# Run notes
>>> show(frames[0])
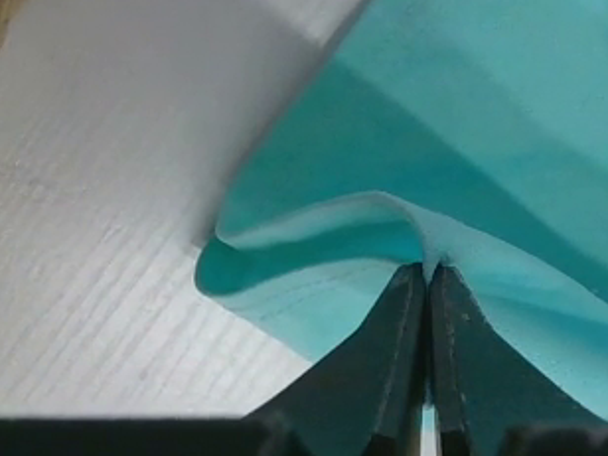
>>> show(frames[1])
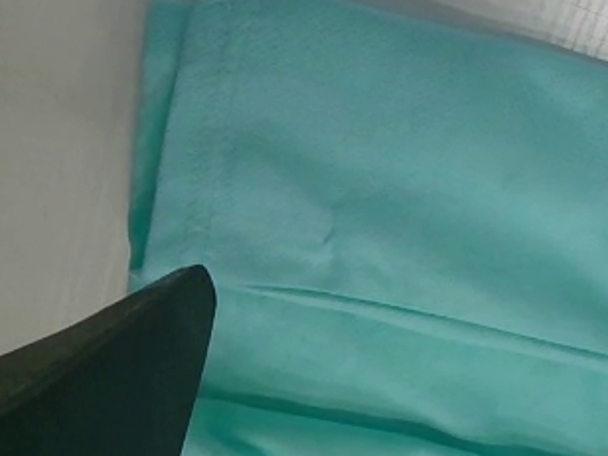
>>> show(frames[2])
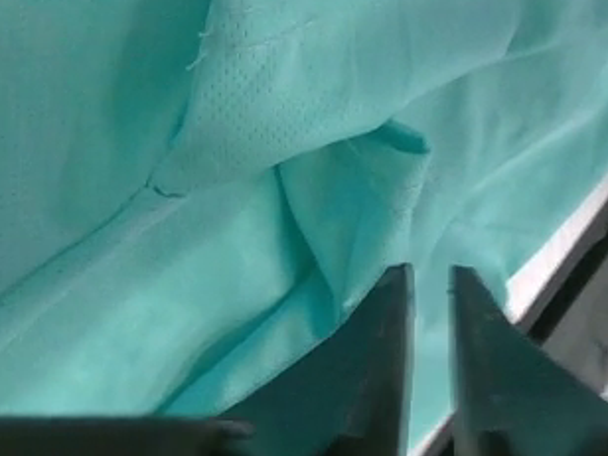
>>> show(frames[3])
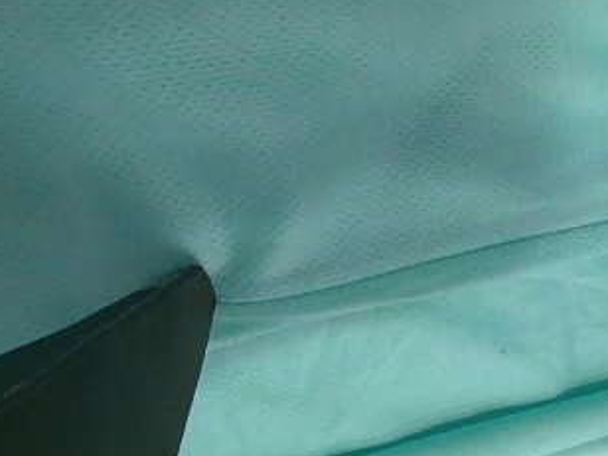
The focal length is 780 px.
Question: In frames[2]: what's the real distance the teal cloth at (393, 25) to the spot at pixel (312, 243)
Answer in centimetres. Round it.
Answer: 6 centimetres

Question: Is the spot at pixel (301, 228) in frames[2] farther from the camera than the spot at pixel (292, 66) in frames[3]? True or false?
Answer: true

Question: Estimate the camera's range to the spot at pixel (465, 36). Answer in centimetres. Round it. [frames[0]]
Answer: 21 centimetres

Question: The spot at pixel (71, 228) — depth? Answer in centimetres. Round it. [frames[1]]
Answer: 24 centimetres

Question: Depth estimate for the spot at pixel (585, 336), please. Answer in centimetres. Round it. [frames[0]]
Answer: 25 centimetres

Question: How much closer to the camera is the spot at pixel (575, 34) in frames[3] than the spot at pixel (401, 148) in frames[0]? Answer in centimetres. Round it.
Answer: 8 centimetres

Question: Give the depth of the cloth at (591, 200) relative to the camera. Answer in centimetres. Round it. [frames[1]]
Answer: 21 centimetres

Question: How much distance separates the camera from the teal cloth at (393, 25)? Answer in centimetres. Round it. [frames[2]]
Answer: 17 centimetres

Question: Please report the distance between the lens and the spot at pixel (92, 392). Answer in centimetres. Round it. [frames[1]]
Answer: 10 centimetres

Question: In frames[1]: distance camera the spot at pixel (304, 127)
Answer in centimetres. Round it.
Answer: 21 centimetres

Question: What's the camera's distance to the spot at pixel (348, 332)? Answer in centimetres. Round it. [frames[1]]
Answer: 24 centimetres

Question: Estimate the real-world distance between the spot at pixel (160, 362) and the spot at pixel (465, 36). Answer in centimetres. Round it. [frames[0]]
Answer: 13 centimetres

